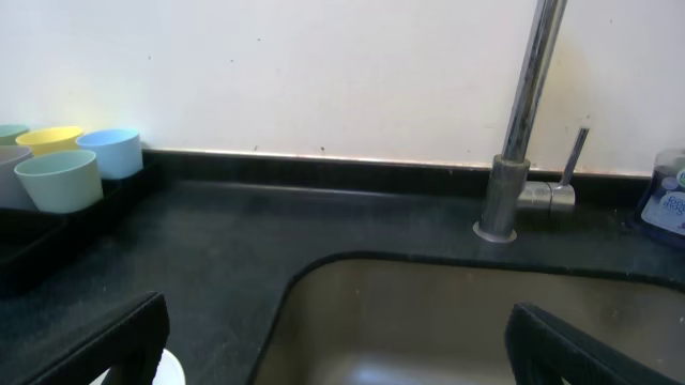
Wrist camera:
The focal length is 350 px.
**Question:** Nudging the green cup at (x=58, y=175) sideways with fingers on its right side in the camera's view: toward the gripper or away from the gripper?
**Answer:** Away from the gripper.

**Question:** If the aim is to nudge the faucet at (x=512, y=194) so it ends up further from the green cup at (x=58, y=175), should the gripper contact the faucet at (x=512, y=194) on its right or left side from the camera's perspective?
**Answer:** Left.

